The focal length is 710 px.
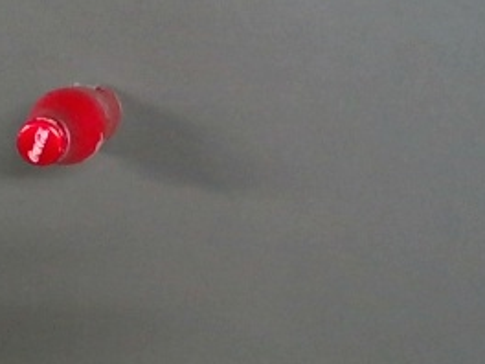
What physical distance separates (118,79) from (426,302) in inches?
13.02

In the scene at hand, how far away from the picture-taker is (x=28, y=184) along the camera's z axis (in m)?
0.59

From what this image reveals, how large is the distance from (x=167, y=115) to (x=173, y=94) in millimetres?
17

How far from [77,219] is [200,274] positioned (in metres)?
0.12

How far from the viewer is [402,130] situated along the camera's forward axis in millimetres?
612

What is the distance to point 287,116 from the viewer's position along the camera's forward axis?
0.60 m

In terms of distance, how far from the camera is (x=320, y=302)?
24.94 inches

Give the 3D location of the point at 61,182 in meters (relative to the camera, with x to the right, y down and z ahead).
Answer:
(-0.155, 0.001, 0.592)

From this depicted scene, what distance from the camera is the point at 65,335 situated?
618mm

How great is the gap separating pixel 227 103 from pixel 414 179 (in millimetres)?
172

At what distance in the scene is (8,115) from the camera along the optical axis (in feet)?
1.89

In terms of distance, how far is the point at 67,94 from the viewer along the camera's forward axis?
1.577 ft

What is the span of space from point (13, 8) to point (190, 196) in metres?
0.21

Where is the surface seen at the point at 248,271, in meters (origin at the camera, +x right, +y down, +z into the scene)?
(0.004, 0.077, 0.622)

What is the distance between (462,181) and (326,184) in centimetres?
11.6

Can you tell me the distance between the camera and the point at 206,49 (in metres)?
0.58

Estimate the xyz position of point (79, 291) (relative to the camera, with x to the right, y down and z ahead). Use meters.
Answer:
(-0.143, 0.096, 0.612)

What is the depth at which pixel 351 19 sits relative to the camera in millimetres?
590
